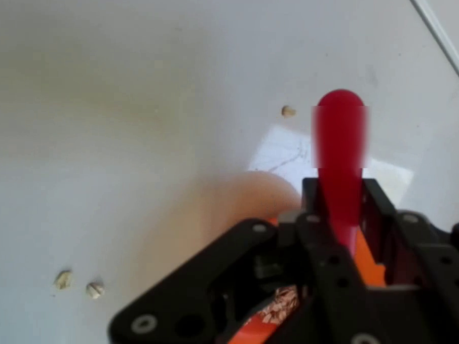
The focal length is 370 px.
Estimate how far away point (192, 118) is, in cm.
19.4
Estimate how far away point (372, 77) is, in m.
0.247
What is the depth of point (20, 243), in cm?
17.1
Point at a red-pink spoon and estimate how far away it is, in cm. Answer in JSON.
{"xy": [341, 141], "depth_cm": 15.4}
